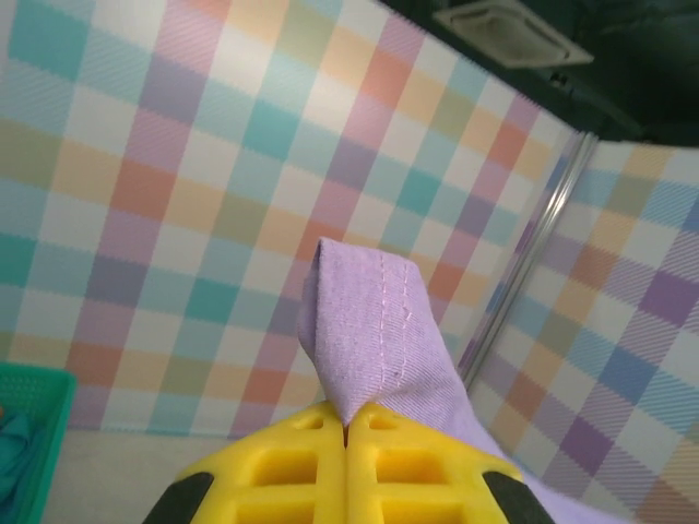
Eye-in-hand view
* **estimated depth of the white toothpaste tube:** White toothpaste tube not visible.
* **basket (x, y):** (33, 437)
* **viewer distance to the plaid wall @ (164, 164):** 75cm.
